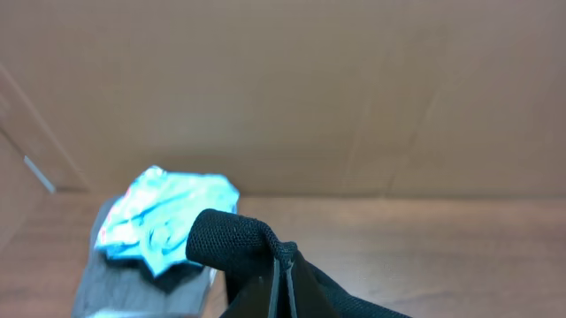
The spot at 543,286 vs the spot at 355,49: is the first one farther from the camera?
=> yes
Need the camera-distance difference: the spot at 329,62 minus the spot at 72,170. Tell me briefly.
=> Depth difference is -0.203 m.
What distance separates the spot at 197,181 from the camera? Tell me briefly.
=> 0.598 m.
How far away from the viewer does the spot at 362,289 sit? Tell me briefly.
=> 0.622 m.
